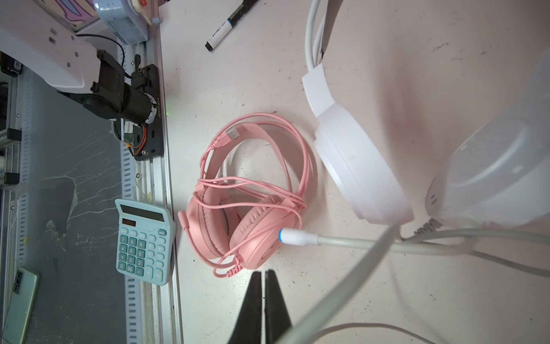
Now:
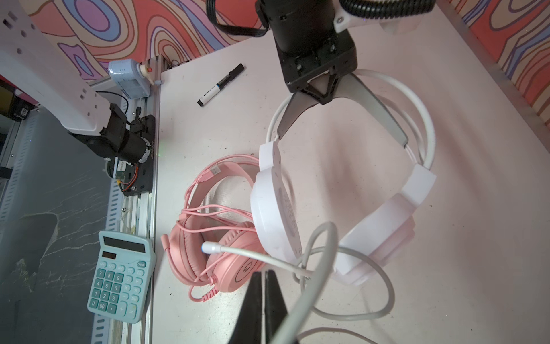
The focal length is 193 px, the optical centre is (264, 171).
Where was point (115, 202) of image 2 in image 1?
[128, 167]
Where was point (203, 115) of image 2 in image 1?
[213, 63]
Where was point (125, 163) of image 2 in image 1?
[131, 124]
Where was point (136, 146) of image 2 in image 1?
[140, 104]
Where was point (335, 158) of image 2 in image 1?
[380, 117]
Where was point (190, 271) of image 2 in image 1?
[212, 248]
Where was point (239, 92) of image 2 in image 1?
[255, 30]
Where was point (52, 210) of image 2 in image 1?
[68, 174]
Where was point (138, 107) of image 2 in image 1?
[137, 55]
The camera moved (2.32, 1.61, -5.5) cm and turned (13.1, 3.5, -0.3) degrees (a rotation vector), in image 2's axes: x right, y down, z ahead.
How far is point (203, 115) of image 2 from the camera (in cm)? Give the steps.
In image 1: (213, 63)
Lens distortion: small, but non-square pixels can throw off triangulation
Estimated depth ~ 48.3 cm
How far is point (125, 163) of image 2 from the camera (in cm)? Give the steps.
In image 1: (131, 124)
Lens distortion: small
Corrected for the turn = (131, 124) rotated by (-13.1, -3.5, 0.3) degrees = (117, 167)
Disparity in x = 117 - 125 = -8 px, too small to triangulate
Estimated depth ~ 48.2 cm
